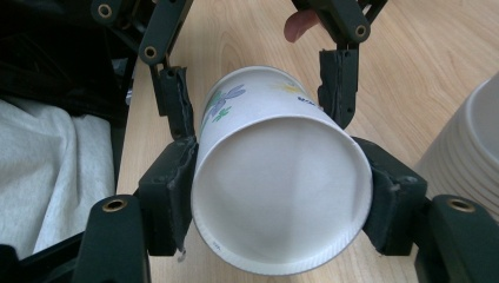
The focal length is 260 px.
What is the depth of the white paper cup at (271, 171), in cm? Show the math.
Physical size ≈ 5.0 cm
Edges: (198, 162), (371, 184)
Apparent size = √((371 − 198)² + (184 − 162)²) = 174 px
Distance from the camera = focal length × physical size / apparent size = 260 × 5.0 / 174 = 7.5 cm
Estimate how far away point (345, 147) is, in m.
0.070
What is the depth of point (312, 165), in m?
0.072
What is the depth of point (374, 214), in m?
0.076
